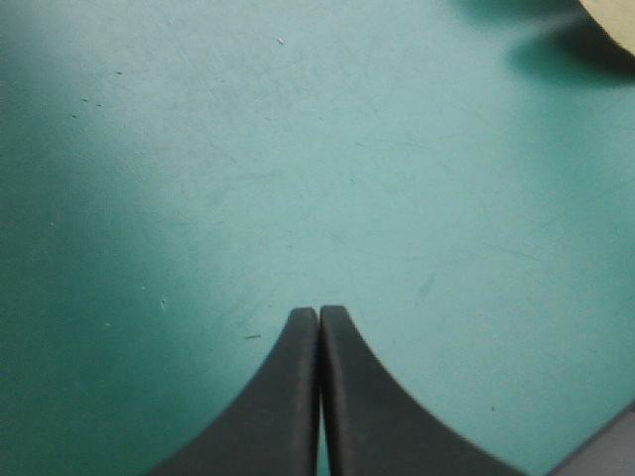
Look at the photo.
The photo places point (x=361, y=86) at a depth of 33.0 centimetres.
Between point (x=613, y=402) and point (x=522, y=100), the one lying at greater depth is point (x=522, y=100).
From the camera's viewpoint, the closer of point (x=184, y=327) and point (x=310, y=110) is point (x=184, y=327).
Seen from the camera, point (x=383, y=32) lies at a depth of 35.1 centimetres.
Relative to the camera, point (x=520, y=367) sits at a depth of 25.6 centimetres.
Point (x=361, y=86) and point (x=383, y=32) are 5.2 centimetres apart.
